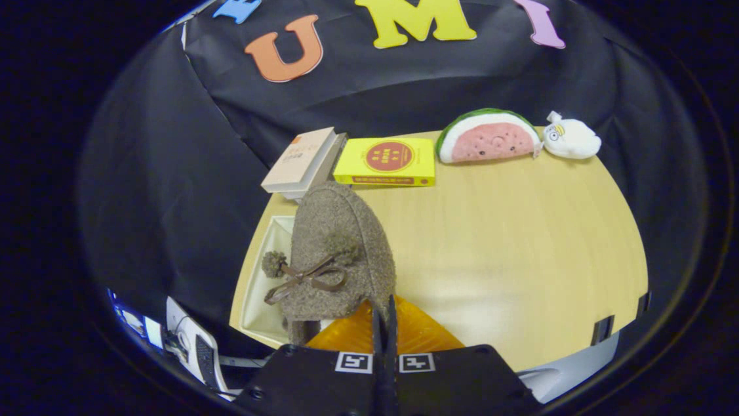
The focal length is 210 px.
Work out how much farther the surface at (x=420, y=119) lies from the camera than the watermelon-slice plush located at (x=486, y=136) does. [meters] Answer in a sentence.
With the watermelon-slice plush located at (x=486, y=136) set to zero depth, the surface at (x=420, y=119) sits at 0.290 meters.
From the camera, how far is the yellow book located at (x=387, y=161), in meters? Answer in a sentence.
The yellow book located at (x=387, y=161) lies at roughly 0.554 meters from the camera.
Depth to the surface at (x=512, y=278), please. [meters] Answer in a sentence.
Looking through the camera, the surface at (x=512, y=278) is about 0.311 meters away.
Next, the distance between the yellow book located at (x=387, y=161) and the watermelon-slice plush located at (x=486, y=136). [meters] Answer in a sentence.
Measured point to point, the yellow book located at (x=387, y=161) and the watermelon-slice plush located at (x=486, y=136) are 0.276 meters apart.
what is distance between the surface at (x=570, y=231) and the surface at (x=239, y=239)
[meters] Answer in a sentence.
The segment joining the surface at (x=570, y=231) and the surface at (x=239, y=239) has a length of 1.229 meters.
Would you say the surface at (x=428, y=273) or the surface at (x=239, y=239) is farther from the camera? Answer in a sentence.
Between the surface at (x=428, y=273) and the surface at (x=239, y=239), the one lying at greater depth is the surface at (x=239, y=239).
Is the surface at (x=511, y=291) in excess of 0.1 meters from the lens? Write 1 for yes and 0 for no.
1
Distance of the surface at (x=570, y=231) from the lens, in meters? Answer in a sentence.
The distance from the camera to the surface at (x=570, y=231) comes out to 0.310 meters.
